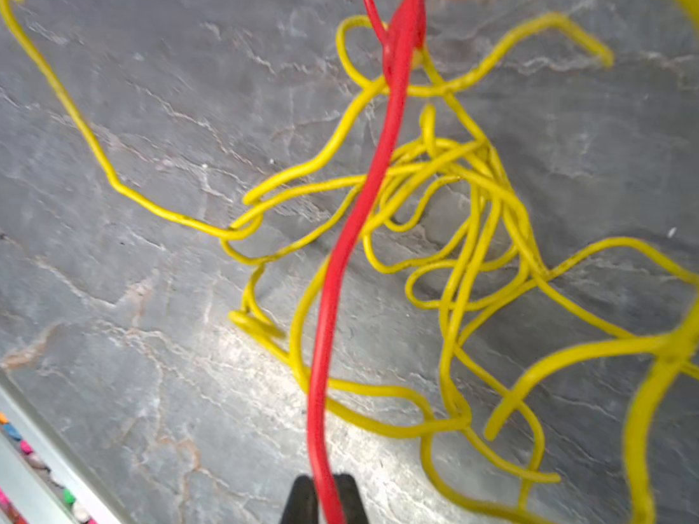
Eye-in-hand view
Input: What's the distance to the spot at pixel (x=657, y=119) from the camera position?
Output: 153 mm.
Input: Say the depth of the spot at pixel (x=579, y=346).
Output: 155 mm.
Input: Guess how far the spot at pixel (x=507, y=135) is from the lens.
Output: 164 mm.
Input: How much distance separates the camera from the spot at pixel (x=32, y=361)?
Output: 214 mm.
